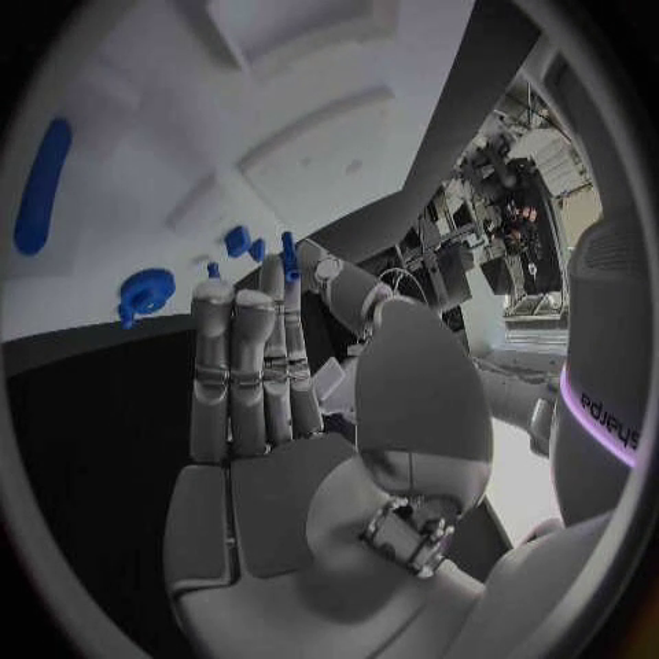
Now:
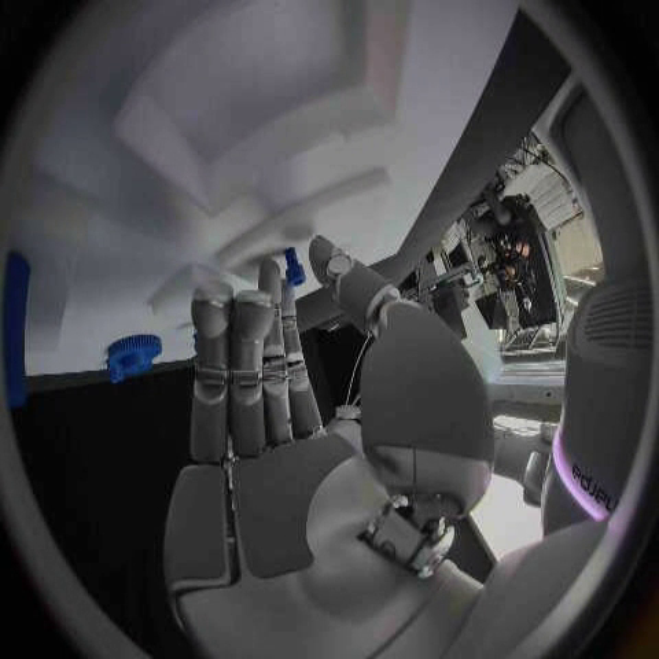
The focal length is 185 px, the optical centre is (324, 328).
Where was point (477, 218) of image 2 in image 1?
[481, 181]
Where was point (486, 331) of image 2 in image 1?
[491, 296]
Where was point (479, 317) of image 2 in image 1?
[484, 281]
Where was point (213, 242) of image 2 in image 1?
[237, 150]
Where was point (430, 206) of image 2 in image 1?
[430, 139]
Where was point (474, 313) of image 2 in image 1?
[479, 276]
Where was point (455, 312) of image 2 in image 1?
[460, 271]
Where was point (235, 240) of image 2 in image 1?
[257, 150]
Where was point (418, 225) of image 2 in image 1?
[419, 160]
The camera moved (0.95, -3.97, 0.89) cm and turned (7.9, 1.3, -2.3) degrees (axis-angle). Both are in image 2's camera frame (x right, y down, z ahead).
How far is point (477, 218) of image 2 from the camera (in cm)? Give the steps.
Same point in image 1: (481, 181)
Lens distortion: too large to triangulate
Depth ≈ 169.7 cm
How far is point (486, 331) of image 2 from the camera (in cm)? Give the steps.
Same point in image 1: (491, 296)
Lens distortion: too large to triangulate
Depth ≈ 274.8 cm
